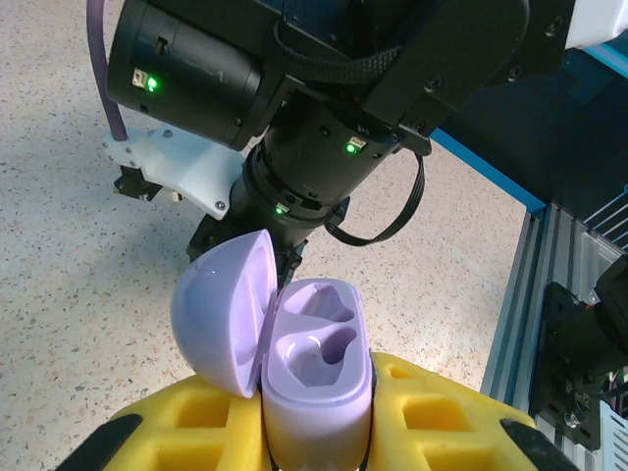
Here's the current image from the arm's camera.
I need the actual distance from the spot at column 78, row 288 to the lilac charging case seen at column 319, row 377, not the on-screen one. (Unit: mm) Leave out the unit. 271
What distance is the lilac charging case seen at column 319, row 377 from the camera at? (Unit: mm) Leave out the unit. 72
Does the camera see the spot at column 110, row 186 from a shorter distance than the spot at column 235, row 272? No
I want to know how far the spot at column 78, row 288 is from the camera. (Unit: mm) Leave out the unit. 279
